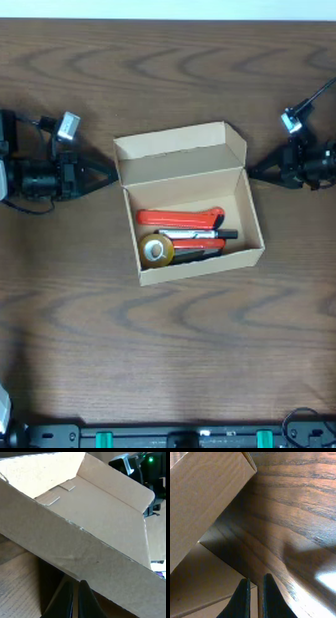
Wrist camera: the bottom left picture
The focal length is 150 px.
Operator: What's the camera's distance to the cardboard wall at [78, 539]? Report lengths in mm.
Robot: 79 millimetres
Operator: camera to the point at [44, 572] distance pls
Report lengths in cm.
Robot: 15.6 centimetres
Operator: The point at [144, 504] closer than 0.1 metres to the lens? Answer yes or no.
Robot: no
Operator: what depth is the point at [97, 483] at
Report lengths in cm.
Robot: 24.9 centimetres
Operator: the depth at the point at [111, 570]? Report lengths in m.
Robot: 0.085 metres
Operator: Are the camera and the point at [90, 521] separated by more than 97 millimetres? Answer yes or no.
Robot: yes
